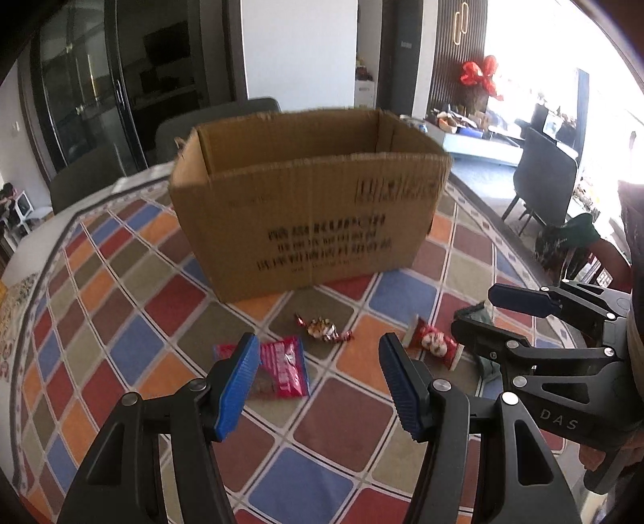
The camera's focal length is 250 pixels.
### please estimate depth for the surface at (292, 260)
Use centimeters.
23 cm.

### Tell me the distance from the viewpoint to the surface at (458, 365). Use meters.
0.21 m.

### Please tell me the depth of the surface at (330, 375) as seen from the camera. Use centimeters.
21 cm.

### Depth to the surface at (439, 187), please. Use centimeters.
19 cm.

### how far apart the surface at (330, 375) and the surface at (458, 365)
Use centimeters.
13 cm.

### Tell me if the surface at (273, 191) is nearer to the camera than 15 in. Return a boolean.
True

